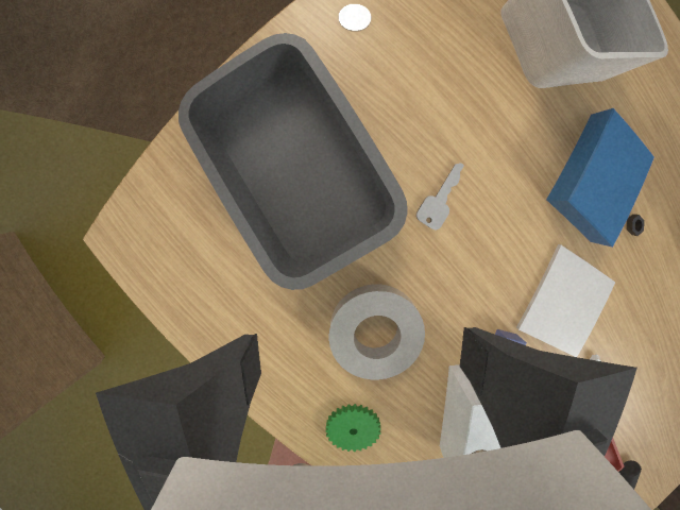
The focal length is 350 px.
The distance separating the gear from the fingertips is six inches.
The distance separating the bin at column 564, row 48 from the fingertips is eight inches.
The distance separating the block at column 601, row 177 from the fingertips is eight inches.
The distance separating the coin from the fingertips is nine inches.
